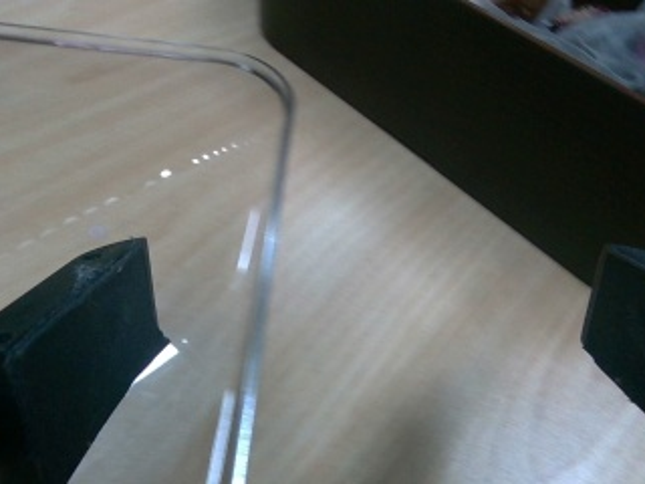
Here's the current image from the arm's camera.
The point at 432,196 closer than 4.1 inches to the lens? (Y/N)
N
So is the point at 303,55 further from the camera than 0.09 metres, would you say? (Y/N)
Y
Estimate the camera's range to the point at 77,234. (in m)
0.15 metres
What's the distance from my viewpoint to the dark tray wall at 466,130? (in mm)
155 millimetres
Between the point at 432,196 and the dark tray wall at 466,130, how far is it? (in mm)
28 millimetres
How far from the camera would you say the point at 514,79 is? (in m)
0.13 metres
